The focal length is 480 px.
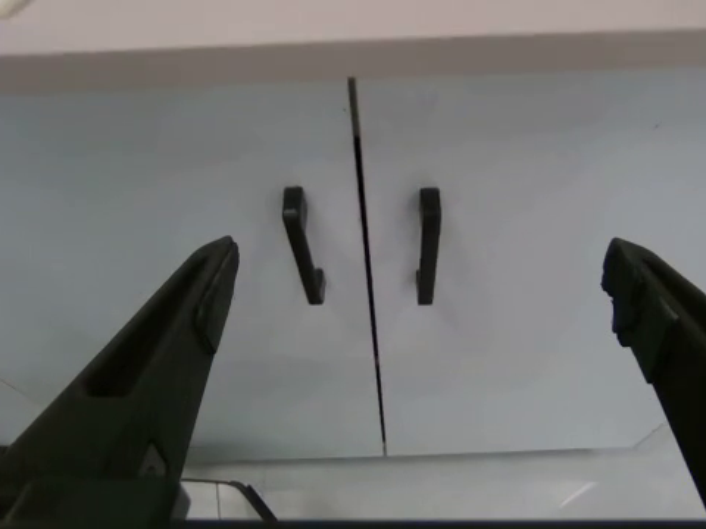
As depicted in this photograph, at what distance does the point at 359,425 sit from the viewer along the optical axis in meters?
0.576

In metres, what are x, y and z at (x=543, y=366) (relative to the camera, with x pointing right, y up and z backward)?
(0.185, -0.099, -0.452)

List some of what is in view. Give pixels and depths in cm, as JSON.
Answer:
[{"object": "cupboard doors", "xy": [540, 294], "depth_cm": 35.7}]

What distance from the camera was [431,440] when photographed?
24.31 inches

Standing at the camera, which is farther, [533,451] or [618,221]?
[533,451]

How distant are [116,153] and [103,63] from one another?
62 mm

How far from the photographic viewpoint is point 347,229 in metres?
0.308

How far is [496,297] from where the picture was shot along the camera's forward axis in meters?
0.362

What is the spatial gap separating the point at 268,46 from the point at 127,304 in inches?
10.08

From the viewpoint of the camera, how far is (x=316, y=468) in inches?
28.14

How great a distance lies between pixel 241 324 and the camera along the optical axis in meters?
0.400

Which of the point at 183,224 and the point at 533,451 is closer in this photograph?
the point at 183,224

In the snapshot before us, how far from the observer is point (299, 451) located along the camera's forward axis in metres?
0.654

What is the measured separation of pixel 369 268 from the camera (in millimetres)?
344

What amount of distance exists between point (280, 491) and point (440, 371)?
382 mm

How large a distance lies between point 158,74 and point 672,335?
0.216m

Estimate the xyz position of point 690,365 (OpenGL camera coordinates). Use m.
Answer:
(0.064, -0.019, -0.085)

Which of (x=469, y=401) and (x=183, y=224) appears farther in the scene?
(x=469, y=401)
